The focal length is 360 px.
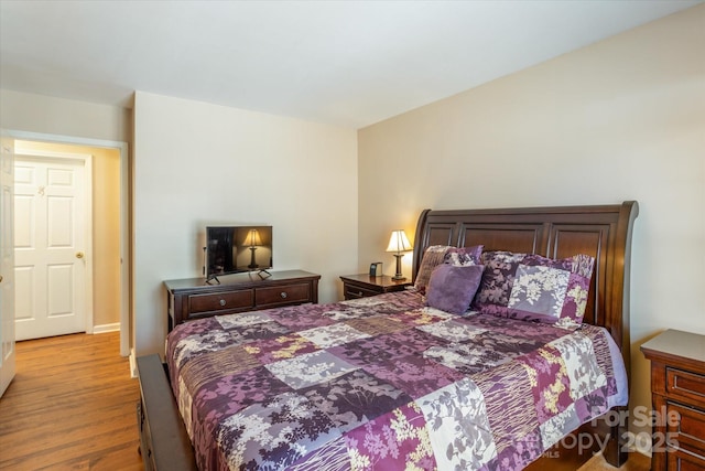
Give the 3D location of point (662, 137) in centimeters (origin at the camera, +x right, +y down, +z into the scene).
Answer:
(180, -57, 207)

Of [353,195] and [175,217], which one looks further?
[353,195]

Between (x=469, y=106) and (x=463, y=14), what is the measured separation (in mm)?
1211

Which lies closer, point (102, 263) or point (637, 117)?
point (637, 117)

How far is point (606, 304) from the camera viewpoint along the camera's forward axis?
211 cm

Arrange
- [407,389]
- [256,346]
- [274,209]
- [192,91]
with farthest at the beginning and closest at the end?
[274,209] > [192,91] > [256,346] > [407,389]

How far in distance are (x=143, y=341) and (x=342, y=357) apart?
2.55m

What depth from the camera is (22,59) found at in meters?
2.54

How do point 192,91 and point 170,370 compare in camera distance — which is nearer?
point 170,370

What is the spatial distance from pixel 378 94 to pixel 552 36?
57.0 inches

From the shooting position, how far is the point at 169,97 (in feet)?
10.8

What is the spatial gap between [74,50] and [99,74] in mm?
373

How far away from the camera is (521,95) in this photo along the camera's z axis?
2754 mm

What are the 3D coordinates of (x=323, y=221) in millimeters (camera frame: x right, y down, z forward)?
(-355, -174, 4324)

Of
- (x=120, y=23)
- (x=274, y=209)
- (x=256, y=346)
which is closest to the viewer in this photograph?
(x=256, y=346)

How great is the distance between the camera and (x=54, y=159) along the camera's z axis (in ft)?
14.0

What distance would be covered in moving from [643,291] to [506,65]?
179 cm

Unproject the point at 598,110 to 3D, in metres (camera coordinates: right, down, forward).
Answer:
(1.61, -0.82, 2.33)

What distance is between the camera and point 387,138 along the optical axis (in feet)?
13.4

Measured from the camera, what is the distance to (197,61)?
102 inches

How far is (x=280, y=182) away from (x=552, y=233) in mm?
2734

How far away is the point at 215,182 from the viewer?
11.7 feet

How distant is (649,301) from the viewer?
6.94 feet
